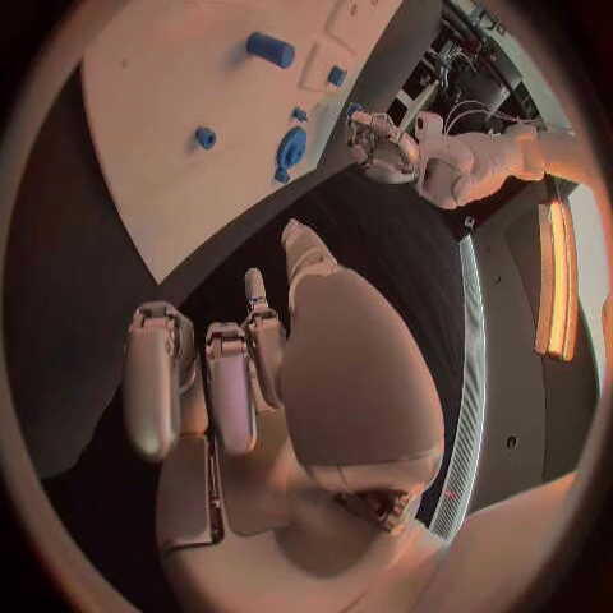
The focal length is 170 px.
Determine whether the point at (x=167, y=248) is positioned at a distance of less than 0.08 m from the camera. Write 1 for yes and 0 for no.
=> 0
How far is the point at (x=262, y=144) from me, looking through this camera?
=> 0.180 m.
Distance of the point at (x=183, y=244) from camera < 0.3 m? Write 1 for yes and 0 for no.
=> 1
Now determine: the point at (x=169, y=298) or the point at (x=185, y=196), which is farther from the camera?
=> The point at (x=169, y=298).
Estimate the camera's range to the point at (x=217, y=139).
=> 0.120 m.
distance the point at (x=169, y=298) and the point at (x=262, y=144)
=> 0.223 m.
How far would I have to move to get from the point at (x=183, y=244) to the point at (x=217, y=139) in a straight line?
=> 0.109 m.
